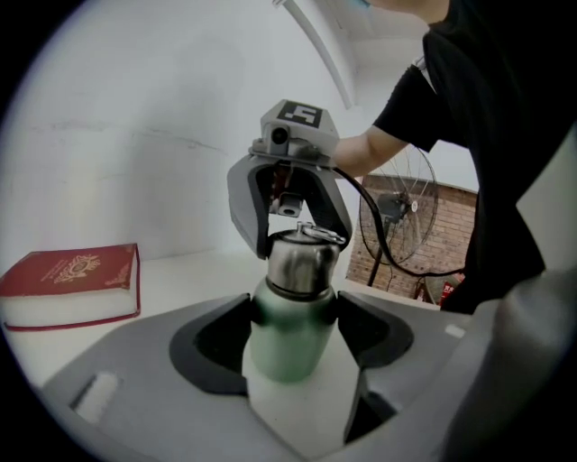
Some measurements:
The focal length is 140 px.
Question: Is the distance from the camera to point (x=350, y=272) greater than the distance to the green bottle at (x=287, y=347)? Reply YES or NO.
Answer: YES

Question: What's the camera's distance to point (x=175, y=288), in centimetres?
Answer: I'd say 19.1 cm.

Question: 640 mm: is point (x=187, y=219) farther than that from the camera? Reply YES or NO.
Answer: NO

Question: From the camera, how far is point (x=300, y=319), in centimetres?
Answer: Around 8.5 cm.

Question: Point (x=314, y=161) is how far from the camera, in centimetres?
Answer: Maybe 14.1 cm.

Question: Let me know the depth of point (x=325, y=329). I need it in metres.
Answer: About 0.094 m.

